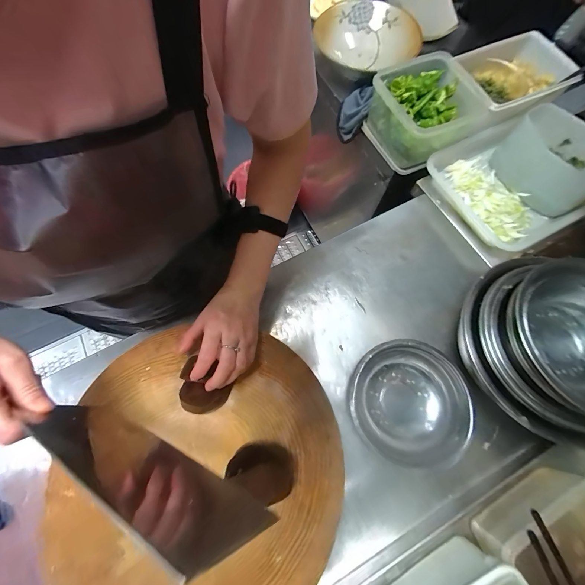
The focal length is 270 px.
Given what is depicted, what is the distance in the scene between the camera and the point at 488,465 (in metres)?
0.418

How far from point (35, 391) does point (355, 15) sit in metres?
0.999

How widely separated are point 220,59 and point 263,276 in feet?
0.772

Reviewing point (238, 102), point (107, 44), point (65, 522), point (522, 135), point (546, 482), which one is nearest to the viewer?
point (107, 44)

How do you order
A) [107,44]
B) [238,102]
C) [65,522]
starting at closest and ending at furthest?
1. [107,44]
2. [238,102]
3. [65,522]

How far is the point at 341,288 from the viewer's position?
523 millimetres

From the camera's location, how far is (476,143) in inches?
22.45

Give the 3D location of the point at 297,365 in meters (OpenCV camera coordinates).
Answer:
(0.008, 0.102, 0.377)

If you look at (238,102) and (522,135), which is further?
(522,135)

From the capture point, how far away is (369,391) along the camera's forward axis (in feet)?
1.510

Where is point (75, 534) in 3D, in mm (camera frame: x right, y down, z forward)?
(-252, 281, 312)

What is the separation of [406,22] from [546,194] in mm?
534

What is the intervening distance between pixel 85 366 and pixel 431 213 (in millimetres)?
760

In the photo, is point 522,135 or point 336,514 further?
point 522,135

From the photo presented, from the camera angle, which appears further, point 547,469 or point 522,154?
point 522,154

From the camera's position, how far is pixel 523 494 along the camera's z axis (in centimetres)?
37.6

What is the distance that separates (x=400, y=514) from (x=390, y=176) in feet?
2.132

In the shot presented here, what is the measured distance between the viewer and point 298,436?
0.349 meters

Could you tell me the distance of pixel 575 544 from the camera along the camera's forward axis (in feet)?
1.149

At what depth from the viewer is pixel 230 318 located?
1.135ft

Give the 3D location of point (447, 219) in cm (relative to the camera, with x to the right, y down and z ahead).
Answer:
(34.0, -16.0, 58.8)

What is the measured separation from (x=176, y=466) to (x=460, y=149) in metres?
0.734

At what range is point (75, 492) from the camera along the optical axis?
0.331 metres
